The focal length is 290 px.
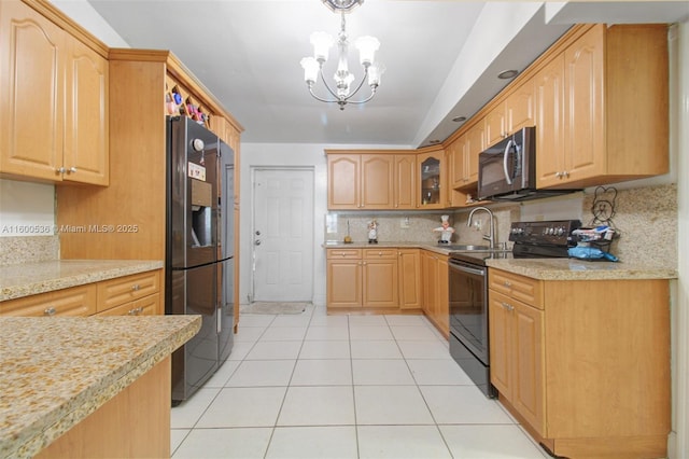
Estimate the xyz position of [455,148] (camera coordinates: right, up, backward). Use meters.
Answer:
(1.30, 0.95, -3.34)

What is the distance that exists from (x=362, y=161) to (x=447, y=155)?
1.11 m

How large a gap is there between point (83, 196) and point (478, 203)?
331 cm

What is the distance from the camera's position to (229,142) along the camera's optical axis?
2.80 m

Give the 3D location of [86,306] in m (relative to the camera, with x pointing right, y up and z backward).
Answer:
(-1.18, -0.35, -1.32)

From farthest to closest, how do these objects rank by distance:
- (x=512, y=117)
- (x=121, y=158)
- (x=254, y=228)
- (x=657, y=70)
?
(x=254, y=228)
(x=512, y=117)
(x=121, y=158)
(x=657, y=70)

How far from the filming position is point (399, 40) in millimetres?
2092

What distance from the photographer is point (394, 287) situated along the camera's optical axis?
12.0 ft

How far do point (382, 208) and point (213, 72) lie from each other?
248 centimetres

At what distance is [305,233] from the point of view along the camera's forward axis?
171 inches

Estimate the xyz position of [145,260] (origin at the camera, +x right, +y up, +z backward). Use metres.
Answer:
(-1.22, -0.19, -1.76)

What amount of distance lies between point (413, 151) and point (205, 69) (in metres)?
2.64

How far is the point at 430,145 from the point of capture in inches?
152

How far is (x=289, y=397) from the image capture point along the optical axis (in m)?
1.83

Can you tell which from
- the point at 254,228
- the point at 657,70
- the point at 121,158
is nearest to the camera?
the point at 657,70

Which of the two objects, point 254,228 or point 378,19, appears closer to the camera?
point 378,19

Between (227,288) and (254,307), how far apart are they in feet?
5.80

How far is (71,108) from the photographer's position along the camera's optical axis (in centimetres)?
157

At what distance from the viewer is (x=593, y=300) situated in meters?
1.35

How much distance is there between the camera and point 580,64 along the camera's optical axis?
1.50m

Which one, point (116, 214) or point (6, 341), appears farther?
point (116, 214)

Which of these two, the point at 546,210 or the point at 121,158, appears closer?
the point at 121,158

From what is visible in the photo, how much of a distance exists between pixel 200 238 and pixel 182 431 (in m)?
1.10
